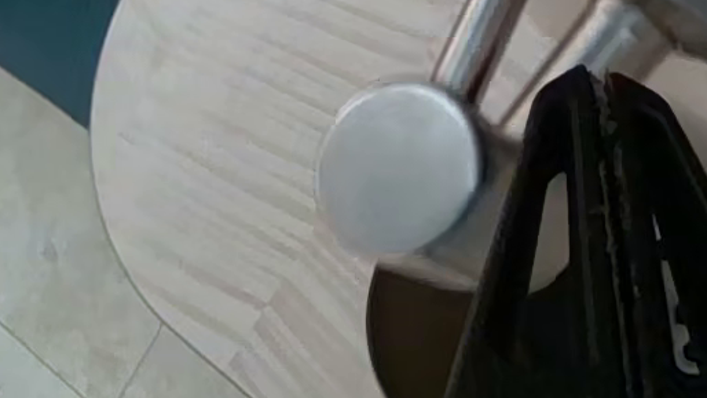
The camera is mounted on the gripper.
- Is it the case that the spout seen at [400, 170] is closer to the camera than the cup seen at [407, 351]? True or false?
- True
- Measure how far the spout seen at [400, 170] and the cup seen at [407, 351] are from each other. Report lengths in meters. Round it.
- Roughly 0.12 meters.
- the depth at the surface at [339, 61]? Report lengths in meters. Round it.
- 0.44 meters from the camera.
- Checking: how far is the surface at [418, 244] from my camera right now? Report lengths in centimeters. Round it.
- That's 11 centimeters.
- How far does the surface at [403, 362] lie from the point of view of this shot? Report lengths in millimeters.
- That's 228 millimeters.
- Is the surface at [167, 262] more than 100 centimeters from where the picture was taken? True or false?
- False
